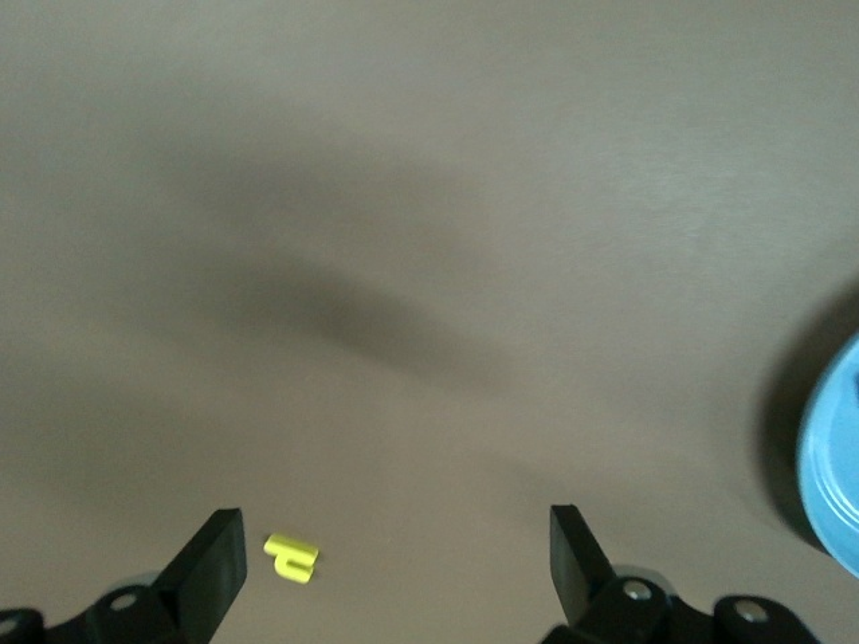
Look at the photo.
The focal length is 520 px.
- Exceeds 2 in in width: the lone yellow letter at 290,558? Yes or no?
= No.
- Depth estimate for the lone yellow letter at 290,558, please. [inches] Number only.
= 13.0
